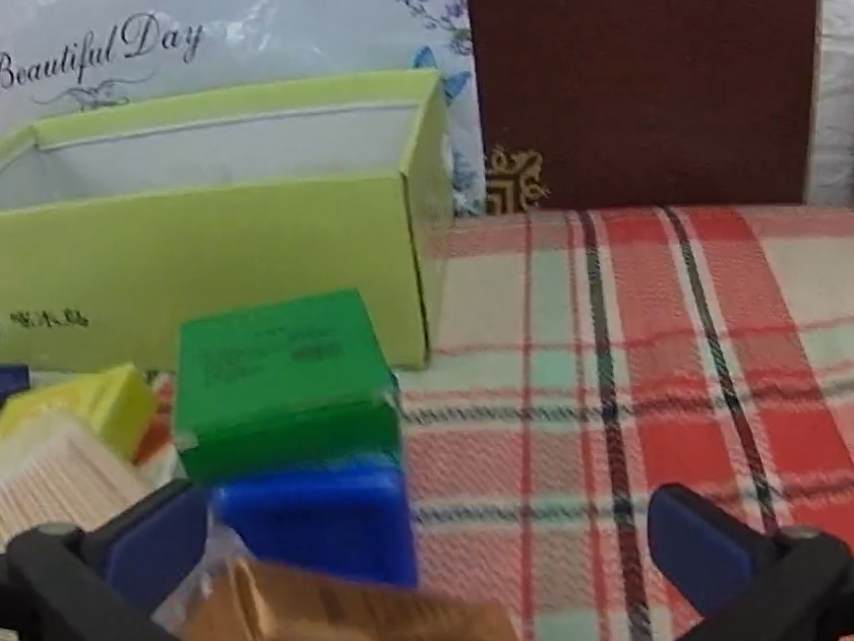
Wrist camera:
For reaching the green box at pixel (276,385), does the lime-green box at pixel (102,229) go up or down in the picture? -> Down
The lime-green box at pixel (102,229) is fixed. To meet it, should the green box at pixel (276,385) go farther from the camera or closer to the camera? Reply with one of those two words. -> Farther
Which way along the image's horizontal axis does the green box at pixel (276,385) need to go to meet the lime-green box at pixel (102,229)? Reply with left or right. -> Left
